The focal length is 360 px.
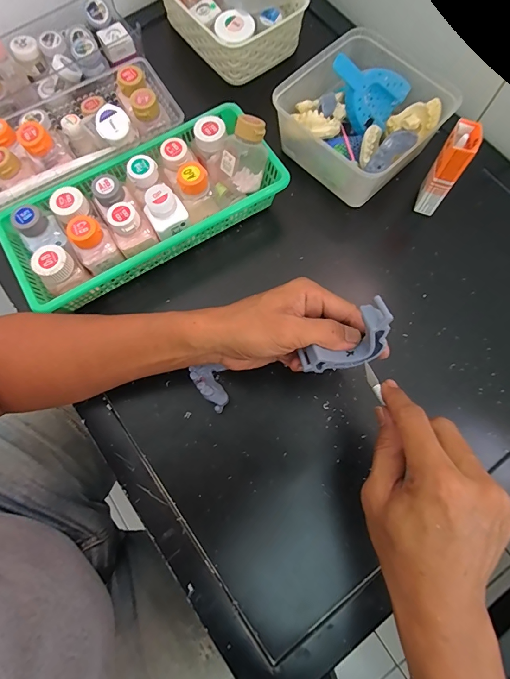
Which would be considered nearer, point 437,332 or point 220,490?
point 220,490

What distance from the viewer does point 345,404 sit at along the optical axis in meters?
0.379

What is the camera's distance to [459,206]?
17.45 inches

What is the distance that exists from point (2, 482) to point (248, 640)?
34.7 centimetres

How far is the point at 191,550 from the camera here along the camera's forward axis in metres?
0.342

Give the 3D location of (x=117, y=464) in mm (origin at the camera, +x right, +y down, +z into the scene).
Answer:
(-140, 127, 366)

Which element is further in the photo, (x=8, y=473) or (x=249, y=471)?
(x=8, y=473)

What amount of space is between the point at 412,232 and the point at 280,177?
17.5 centimetres

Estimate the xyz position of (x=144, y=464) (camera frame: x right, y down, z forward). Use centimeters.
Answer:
(-11.2, 12.7, 36.5)

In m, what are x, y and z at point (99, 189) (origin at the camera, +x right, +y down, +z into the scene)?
(-0.159, -0.154, 0.368)

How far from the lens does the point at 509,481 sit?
1.158 feet

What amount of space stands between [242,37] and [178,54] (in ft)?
0.449

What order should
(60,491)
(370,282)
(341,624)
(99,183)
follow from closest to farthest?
1. (341,624)
2. (99,183)
3. (370,282)
4. (60,491)

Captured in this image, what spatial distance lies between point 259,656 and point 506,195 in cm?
57.1

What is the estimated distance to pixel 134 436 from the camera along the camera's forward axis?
37.5 centimetres

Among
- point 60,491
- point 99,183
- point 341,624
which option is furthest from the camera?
point 60,491

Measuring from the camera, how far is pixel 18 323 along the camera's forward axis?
0.330 metres

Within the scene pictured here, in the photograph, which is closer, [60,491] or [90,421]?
[90,421]

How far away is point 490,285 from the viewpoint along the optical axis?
0.416m

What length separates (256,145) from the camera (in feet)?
1.255

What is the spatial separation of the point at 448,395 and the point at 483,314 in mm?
104

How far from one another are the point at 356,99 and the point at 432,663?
0.513 m

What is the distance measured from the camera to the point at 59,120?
430mm
